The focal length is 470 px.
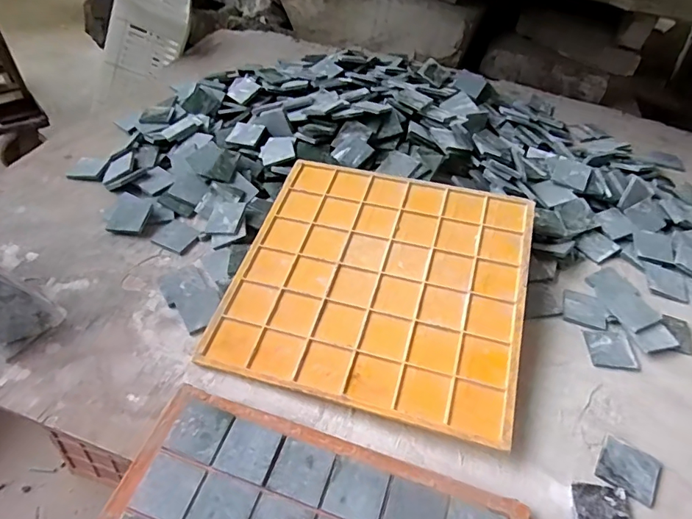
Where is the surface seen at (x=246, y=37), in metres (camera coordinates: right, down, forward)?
(-0.212, -0.473, 1.007)

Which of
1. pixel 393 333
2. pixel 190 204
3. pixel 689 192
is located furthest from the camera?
pixel 689 192

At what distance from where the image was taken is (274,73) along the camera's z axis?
0.82m

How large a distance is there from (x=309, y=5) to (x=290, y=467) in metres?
0.94

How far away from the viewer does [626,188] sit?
0.67 meters

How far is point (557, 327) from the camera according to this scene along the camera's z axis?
0.55 metres

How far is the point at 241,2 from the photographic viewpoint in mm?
1131

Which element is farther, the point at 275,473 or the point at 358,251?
the point at 358,251

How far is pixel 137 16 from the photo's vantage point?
0.87 meters

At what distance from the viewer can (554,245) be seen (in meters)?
0.62

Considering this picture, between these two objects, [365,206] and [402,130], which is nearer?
[365,206]

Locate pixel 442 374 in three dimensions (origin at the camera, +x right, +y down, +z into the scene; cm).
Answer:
(9.8, 11.6, 47.8)

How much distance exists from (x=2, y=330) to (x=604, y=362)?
635mm

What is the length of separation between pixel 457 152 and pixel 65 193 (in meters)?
0.55

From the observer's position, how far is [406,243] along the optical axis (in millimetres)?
578

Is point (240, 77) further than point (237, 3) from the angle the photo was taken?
No

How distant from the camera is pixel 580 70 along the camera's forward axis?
943mm

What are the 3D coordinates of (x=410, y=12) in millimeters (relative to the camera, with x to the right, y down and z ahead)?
(128, -486, 930)

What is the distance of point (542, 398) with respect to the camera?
49.2cm

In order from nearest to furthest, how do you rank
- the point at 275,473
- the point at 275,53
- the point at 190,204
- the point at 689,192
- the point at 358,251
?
the point at 275,473 → the point at 358,251 → the point at 190,204 → the point at 689,192 → the point at 275,53

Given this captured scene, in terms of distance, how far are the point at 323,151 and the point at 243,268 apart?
0.23 m

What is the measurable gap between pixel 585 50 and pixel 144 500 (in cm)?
108.4

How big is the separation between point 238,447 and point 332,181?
1.160 feet
